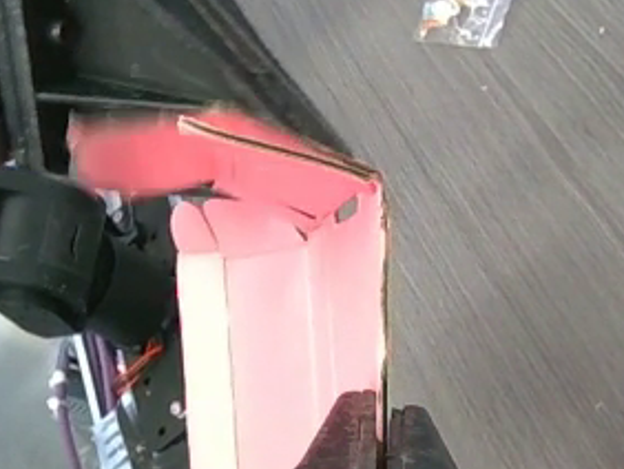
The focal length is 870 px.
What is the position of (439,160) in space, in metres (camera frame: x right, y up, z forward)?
(0.074, 0.042, 0.504)

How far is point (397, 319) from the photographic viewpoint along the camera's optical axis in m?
0.480

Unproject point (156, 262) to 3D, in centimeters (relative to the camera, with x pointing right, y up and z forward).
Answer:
(-10.1, -1.9, 58.2)

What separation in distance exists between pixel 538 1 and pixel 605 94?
0.272 feet

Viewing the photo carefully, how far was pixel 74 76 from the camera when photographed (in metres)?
0.239

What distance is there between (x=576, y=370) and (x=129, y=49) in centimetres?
26.9

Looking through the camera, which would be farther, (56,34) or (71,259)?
(71,259)

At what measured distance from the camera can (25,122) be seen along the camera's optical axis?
0.236 m

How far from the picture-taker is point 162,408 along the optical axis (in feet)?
1.832

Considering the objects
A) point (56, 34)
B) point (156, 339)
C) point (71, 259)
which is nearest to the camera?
point (56, 34)

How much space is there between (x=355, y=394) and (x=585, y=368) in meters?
0.289

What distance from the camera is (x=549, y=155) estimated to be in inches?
18.06

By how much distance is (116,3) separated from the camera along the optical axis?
0.226 meters

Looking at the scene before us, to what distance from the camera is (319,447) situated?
0.114 meters

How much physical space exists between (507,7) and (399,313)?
19.2 cm

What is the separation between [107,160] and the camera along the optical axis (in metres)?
0.242
